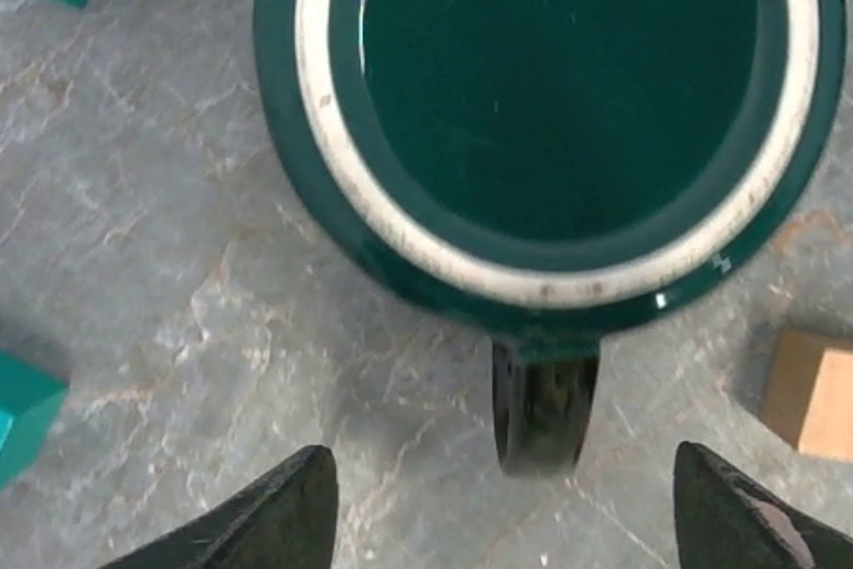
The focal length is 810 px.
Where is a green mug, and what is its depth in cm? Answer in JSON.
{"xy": [551, 72], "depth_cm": 10.6}
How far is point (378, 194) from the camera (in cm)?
10.8
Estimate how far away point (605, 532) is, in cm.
21.4
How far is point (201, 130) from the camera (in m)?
0.185
